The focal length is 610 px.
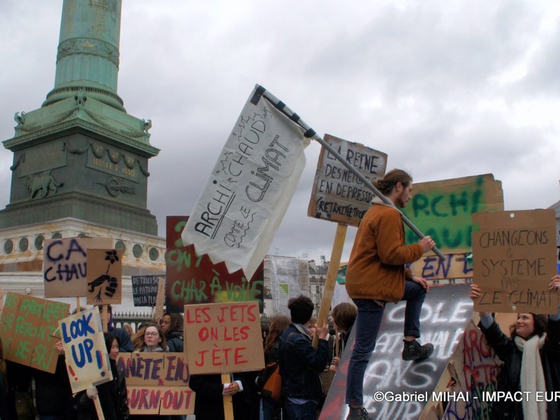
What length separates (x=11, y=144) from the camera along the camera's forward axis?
33.8 metres

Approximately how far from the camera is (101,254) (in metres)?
7.26

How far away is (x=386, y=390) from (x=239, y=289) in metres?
3.10

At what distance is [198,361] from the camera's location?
5464 millimetres

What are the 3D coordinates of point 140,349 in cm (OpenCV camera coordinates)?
(-160, 160, 698)

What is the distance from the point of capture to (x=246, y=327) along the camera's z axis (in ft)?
18.5

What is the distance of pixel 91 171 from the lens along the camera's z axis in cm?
3226

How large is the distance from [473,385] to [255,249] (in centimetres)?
223

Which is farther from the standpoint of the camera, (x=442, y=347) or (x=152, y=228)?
(x=152, y=228)

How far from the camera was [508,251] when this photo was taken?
475 centimetres

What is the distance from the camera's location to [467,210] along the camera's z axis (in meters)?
7.67

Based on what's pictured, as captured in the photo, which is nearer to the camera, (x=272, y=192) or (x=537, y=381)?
(x=537, y=381)

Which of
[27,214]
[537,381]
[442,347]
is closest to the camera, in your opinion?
[537,381]

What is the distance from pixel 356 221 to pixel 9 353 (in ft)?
12.1

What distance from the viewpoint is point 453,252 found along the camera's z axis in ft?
25.4

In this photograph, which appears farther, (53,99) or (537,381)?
(53,99)

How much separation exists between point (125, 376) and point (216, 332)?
1488 millimetres

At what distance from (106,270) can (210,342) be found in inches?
89.8

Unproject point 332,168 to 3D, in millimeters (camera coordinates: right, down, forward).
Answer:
(541, -430, 6371)

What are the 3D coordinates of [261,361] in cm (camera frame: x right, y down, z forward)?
(-17, 137, 555)

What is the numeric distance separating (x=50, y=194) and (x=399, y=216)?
29816 mm

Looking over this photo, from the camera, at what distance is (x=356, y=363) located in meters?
4.70

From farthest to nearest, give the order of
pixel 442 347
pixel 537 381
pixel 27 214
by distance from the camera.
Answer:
pixel 27 214
pixel 442 347
pixel 537 381
